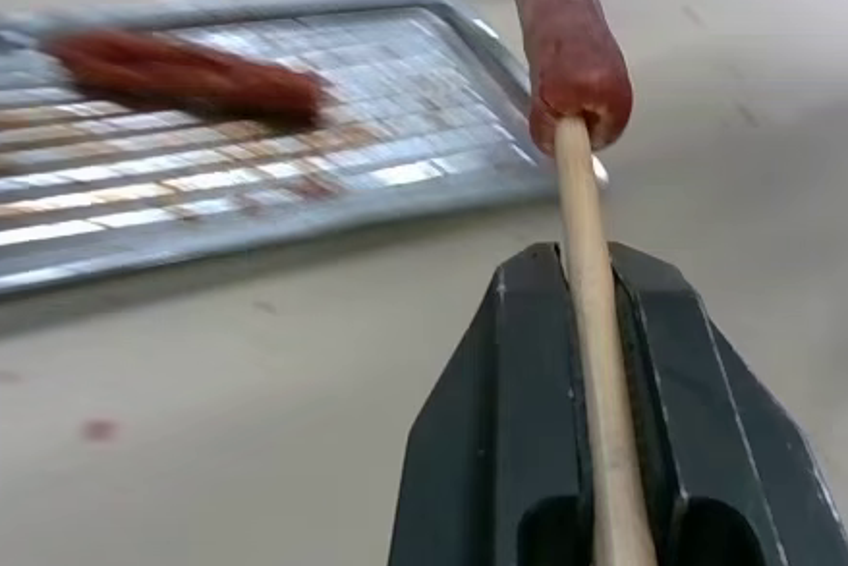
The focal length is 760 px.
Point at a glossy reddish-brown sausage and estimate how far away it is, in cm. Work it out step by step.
Pixel: (576, 64)
Edge pixels: (526, 53), (612, 40)
Span in pixels = √((612 - 526)² + (53 - 40)²) = 87 px
Actual span ≈ 1.6 cm
Distance = focal length × actual span / span in pixels = 760 × 1.6 / 87 = 14.0 cm
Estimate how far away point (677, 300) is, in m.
0.078
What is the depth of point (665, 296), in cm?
7.9
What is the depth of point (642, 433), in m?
0.067
